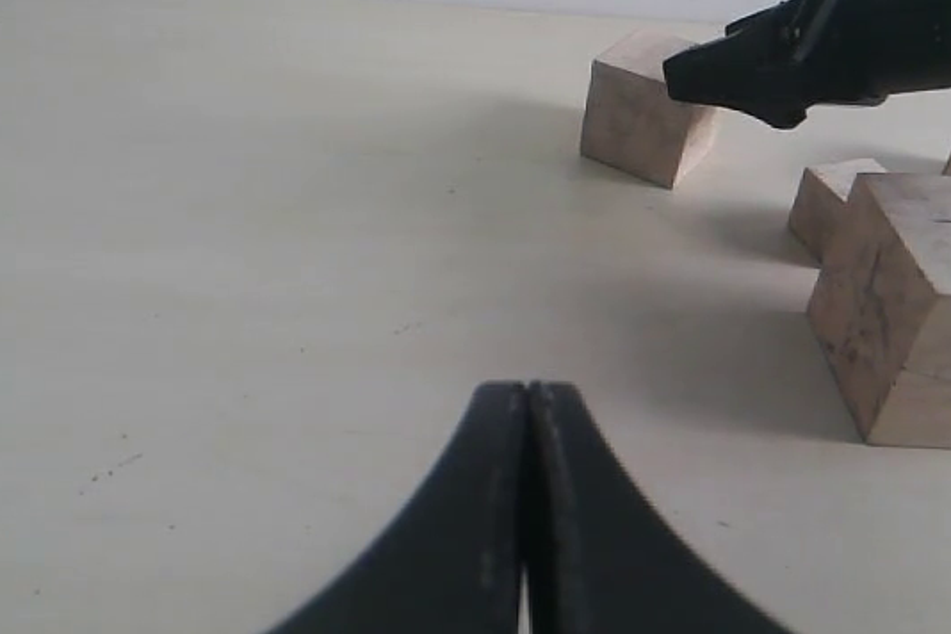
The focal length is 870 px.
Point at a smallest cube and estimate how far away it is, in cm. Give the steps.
Location: (823, 189)
Edges: (797, 238), (851, 161)
Size in the image = sqrt((851 - 797)^2 + (238 - 161)^2) = 94 px
Physical size: about 4.6 cm
Distance from the camera = focal length * physical size / size in the image = 870 * 4.6 / 94 = 42.6 cm
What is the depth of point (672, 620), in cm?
6.6
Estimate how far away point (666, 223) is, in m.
0.45
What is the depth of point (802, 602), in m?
0.28
